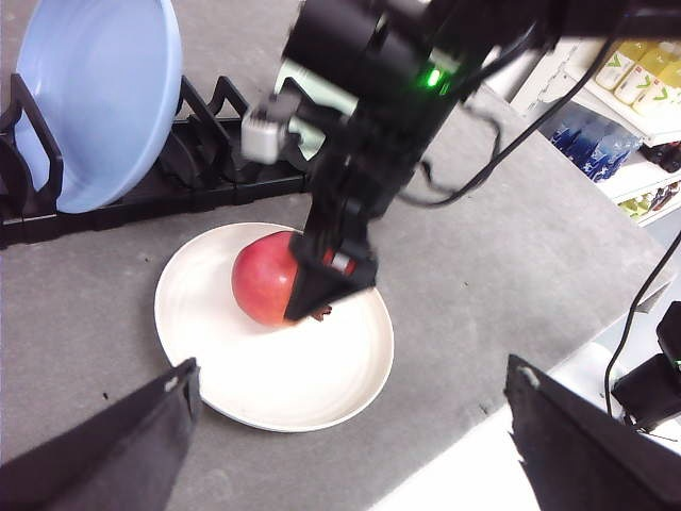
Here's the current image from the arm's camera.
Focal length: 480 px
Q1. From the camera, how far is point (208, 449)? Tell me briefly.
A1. Its depth is about 0.338 m.

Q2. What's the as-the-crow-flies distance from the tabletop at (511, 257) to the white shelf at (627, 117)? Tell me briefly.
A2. About 1.086 m apart.

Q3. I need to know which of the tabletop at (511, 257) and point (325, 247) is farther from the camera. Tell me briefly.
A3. It would be the tabletop at (511, 257).

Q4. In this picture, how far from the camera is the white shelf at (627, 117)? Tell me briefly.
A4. Roughly 1.457 m from the viewpoint.

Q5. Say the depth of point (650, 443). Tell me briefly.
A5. About 0.086 m from the camera.

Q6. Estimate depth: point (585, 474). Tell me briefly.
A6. Its depth is about 0.090 m.

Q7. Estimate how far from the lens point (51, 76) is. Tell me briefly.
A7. 0.425 m from the camera.

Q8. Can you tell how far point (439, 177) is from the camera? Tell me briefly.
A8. 0.714 m from the camera.

